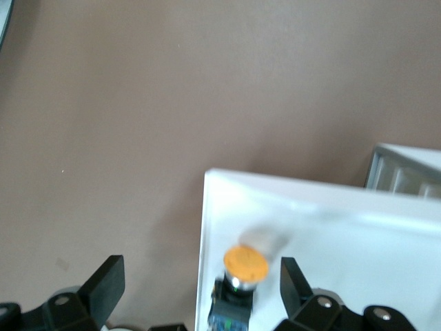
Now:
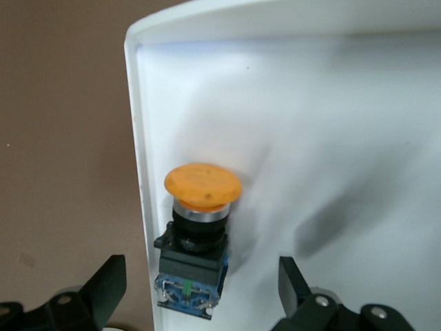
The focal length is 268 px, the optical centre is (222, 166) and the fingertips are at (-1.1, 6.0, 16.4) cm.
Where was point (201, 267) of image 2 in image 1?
[238, 312]
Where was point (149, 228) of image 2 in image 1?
[201, 272]
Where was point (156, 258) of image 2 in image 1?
[206, 299]
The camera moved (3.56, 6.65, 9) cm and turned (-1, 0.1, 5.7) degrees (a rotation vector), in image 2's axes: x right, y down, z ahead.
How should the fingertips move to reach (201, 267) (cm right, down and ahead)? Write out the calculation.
Same point in image 1: (238, 312)
Lens distortion: small
With the camera's turn undone = (238, 312) rotated by (1, -0.1, -5.7) degrees = (251, 304)
Shift in x = 251 - 201 = 50 px
Pixels from centre = 251 - 222 = 29 px
Depth = (focal length * move right - pixels from centre * move ahead) / shift = (268 * 3.56 - 29 * 9) / 50 = (954.08 - 261) / 50 = 693.08 / 50 = 13.9 cm
Right of the camera = (x - centre x) * depth / focal length = (201 - 222) * 13.9 / 268 = -1.1 cm
Down from the camera = (y - centre y) * depth / focal length = (267 - 166) * 13.9 / 268 = 5.2 cm
From the fingertips = (right, down, depth) - fingertips = (-1.1, 5.2, 13.9) - (-1.1, 6.0, 16.4) = (0.0, -0.8, -2.5) cm
Between the fingers? yes
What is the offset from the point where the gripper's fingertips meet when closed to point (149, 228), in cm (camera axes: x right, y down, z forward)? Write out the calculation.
Same point in image 1: (201, 272)
Lens distortion: small
With the camera's turn undone = (201, 272) rotated by (1, -0.1, -5.7) degrees = (211, 268)
Shift in x = 211 - 149 = 62 px
Pixels from centre = 211 - 222 = -11 px
Depth = (focal length * move right - pixels from centre * move ahead) / shift = (268 * 3.56 - (-11) * 9) / 62 = (954.08 - (-99)) / 62 = 1053.08 / 62 = 17.0 cm
Right of the camera = (x - centre x) * depth / focal length = (149 - 222) * 17.0 / 268 = -4.6 cm
Down from the camera = (y - centre y) * depth / focal length = (228 - 166) * 17.0 / 268 = 3.9 cm
From the fingertips = (right, down, depth) - fingertips = (-4.6, 3.9, 17.0) - (-1.1, 6.0, 16.4) = (-3.5, -2.1, 0.6) cm
Between the fingers? no
